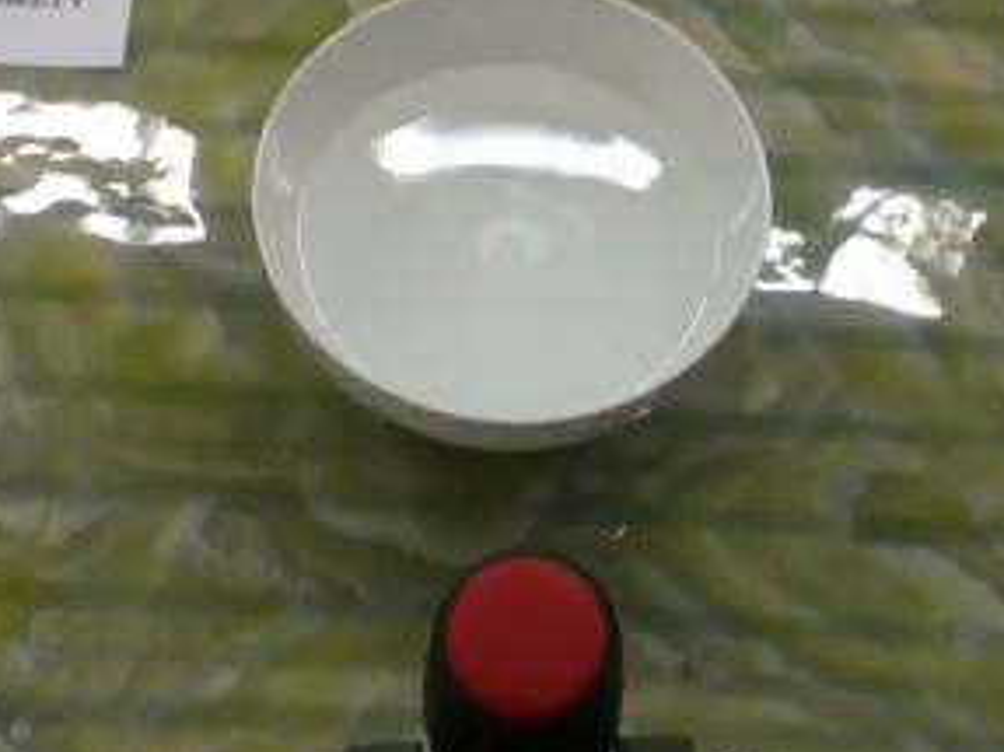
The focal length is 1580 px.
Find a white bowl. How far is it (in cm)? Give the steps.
Pixel: (512, 187)
Edge pixels: (337, 34), (676, 373)
Size in the image = sqrt((676 - 337)^2 + (373 - 34)^2) = 479 px
Real size ≈ 17.5 cm
Distance = focal length * real size / size in the image = 1580 * 17.5 / 479 = 57.7 cm
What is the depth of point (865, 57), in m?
0.693
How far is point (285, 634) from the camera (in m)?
0.560
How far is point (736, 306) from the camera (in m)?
0.540
